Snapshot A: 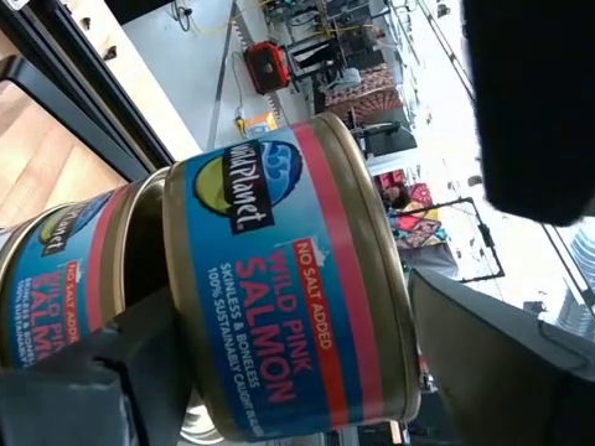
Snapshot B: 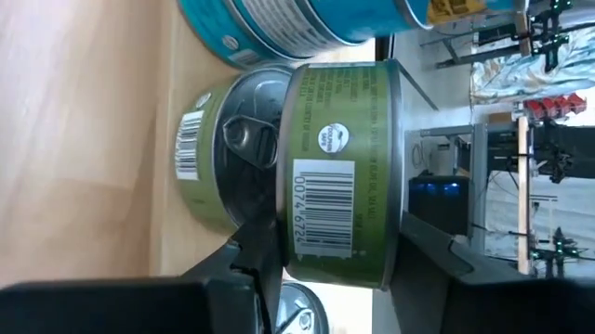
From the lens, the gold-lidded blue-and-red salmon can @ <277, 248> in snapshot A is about 0.09 m away.
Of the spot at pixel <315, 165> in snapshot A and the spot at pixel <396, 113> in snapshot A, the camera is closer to the spot at pixel <315, 165> in snapshot A.
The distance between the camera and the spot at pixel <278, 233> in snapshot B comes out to 0.08 m.
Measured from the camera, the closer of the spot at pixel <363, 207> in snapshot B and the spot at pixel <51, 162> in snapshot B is the spot at pixel <363, 207> in snapshot B.
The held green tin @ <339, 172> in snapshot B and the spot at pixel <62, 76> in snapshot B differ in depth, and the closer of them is the held green tin @ <339, 172> in snapshot B.
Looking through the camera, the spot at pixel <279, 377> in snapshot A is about 0.09 m away.
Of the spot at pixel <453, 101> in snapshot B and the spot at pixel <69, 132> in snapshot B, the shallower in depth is the spot at pixel <69, 132> in snapshot B.
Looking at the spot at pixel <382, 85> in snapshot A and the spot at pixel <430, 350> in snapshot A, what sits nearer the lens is the spot at pixel <430, 350> in snapshot A.
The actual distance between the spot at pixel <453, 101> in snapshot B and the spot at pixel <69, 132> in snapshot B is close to 4.13 m.
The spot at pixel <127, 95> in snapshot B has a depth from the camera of 0.16 m.
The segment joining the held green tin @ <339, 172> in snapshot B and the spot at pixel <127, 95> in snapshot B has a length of 0.13 m.
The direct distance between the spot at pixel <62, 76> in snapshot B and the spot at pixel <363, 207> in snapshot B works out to 0.15 m.
